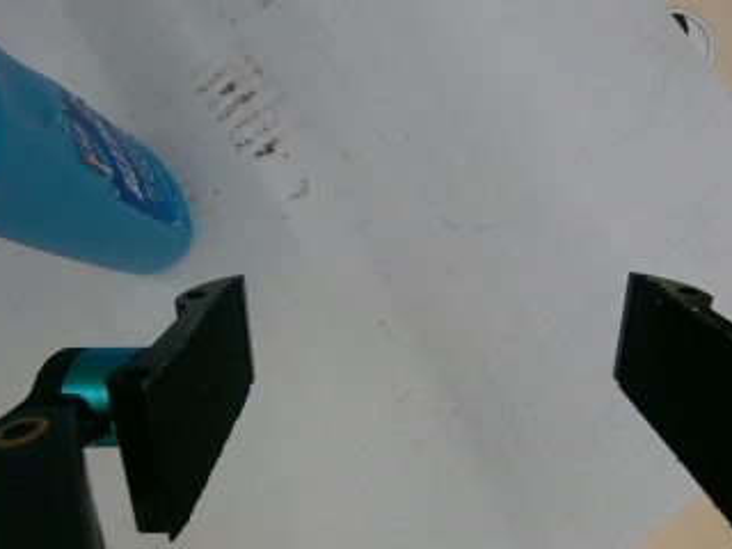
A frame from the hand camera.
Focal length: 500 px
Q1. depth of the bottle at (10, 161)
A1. 0.147 m

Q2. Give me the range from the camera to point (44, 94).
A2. 0.173 m

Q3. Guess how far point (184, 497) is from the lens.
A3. 0.073 m

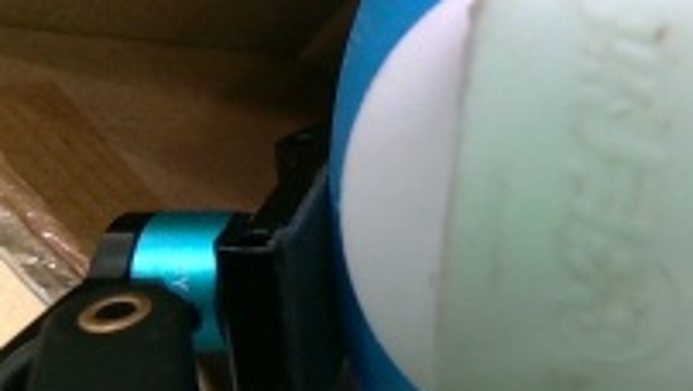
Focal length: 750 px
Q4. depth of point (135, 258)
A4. 0.083 m

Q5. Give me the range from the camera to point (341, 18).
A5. 0.240 m

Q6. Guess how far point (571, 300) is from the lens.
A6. 0.064 m

